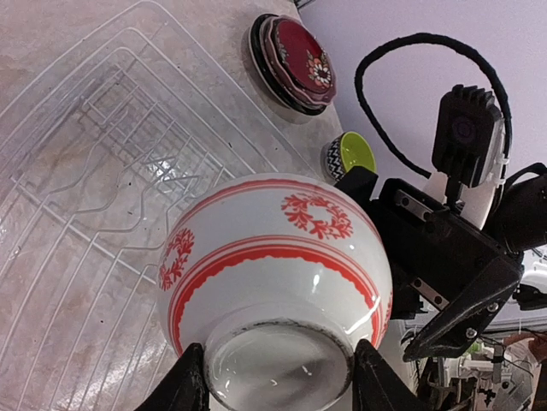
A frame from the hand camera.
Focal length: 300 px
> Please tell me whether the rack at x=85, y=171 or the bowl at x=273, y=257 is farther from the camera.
rack
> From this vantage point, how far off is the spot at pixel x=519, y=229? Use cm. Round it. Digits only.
18
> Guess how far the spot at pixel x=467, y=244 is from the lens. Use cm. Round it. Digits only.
16
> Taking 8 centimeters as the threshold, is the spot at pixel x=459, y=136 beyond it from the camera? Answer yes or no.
Yes
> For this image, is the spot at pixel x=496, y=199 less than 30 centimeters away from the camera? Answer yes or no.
Yes
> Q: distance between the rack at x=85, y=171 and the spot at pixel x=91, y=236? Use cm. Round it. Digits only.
7
